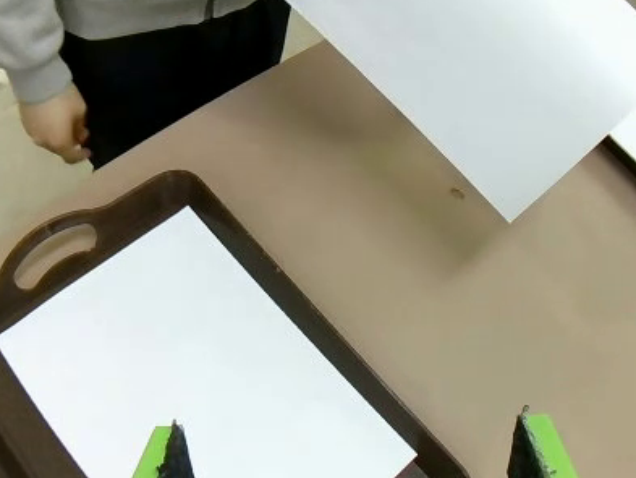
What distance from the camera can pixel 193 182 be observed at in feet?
1.692

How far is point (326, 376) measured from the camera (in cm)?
47.2

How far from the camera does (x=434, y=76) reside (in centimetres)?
43.7

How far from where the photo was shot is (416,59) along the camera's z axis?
44.0cm

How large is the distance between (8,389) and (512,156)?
439 millimetres

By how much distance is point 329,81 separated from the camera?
631 millimetres

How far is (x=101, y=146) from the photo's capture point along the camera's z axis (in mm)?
837

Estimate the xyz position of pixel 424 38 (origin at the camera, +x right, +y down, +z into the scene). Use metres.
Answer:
(0.082, -0.157, 0.434)

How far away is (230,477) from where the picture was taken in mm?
421

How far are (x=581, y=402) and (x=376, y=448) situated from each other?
212 millimetres

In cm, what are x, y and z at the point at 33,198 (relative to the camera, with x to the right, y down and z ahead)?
(-77.6, -11.4, 146.5)

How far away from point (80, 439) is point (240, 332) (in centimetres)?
15.9

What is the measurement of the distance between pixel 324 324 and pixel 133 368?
16.0 cm

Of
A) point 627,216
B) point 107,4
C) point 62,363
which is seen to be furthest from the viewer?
point 627,216

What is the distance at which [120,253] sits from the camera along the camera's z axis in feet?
1.609

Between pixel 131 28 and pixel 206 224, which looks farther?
pixel 131 28

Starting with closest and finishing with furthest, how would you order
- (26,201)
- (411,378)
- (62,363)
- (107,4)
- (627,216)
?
(62,363) → (411,378) → (107,4) → (627,216) → (26,201)

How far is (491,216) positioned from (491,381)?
0.574ft

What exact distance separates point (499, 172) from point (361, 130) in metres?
0.208

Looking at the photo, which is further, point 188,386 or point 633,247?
point 633,247

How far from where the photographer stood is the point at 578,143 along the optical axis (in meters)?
0.401

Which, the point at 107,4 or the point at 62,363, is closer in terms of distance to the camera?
the point at 62,363

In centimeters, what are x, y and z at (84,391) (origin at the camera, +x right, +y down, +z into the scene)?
(-18.7, 12.0, 43.1)
